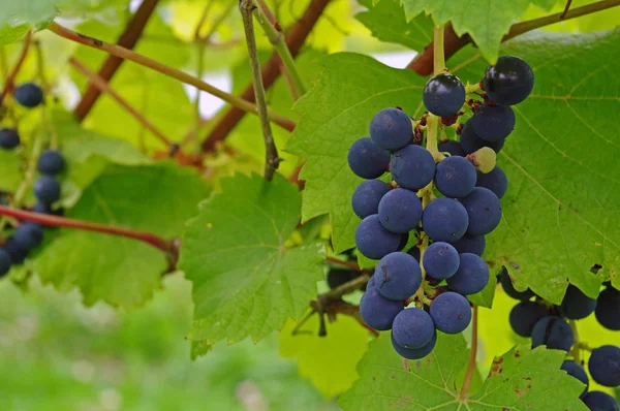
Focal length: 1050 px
object length the cluster of dark berries at (439,210) ... 0.088 metres
the ripe grape at (508,81)_width ... 0.014 metres
the vine branch at (167,71) camera distance ... 0.384 metres
the blue grape at (375,239) width (real) ... 0.013 metres
the reddish vine stem at (119,99)_width ... 0.003 metres
required jaw opening for the cluster of dark berries at (439,210) ... 0.041 metres
